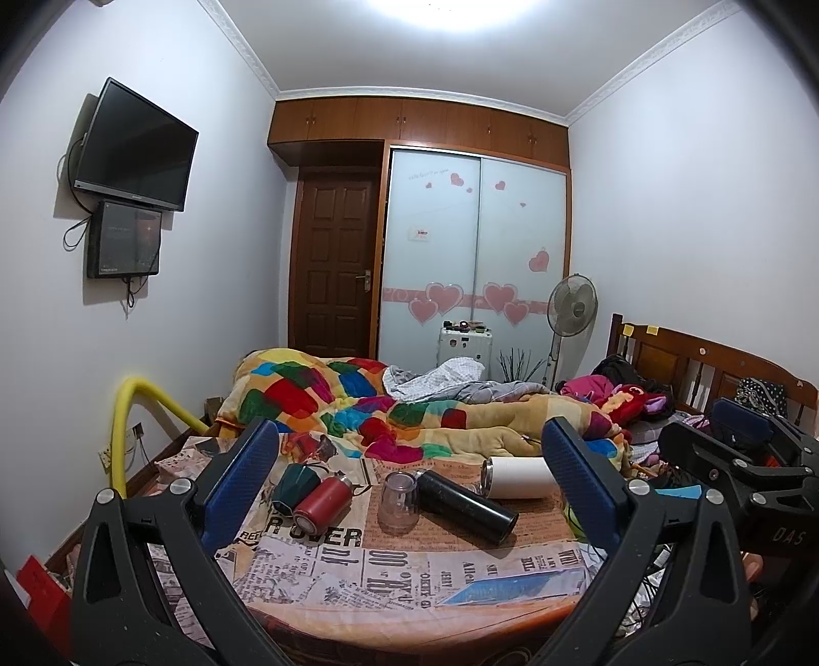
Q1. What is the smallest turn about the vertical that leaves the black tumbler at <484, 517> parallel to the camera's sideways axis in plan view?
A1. 41 degrees

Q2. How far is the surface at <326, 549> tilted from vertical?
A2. 90 degrees

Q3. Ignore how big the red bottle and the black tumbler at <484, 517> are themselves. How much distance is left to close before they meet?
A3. 11.8 centimetres

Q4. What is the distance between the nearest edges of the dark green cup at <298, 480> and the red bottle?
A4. 1.0 centimetres

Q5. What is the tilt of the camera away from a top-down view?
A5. 78 degrees

